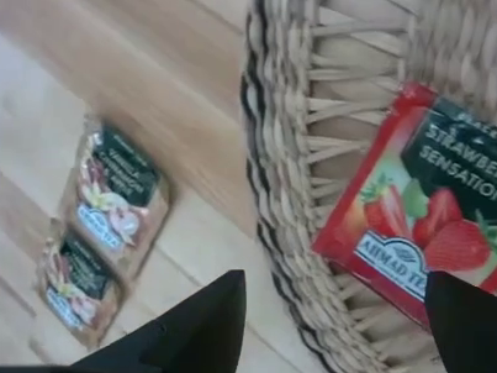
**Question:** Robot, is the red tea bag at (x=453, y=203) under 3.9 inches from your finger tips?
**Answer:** Yes

